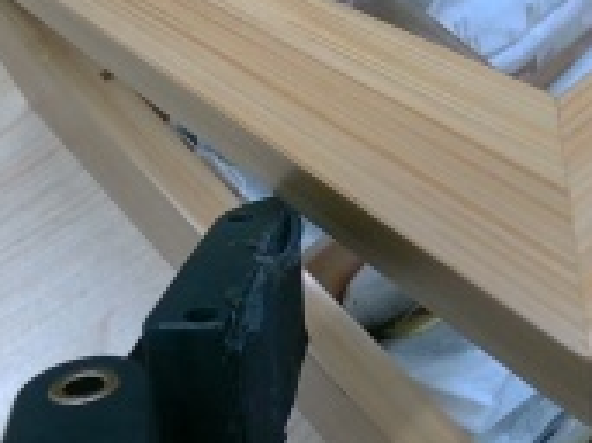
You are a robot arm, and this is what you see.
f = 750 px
[request] Does the camera see the box wall located at (382,430) from a shorter distance than the lid located at (469,154)?
[reply] no
[request] Does the camera see the spot at (1,378) from a shorter distance than the spot at (392,240)?
[reply] no
[request] Does the camera see the spot at (486,181) from a shorter distance than the spot at (566,441)?
[reply] yes
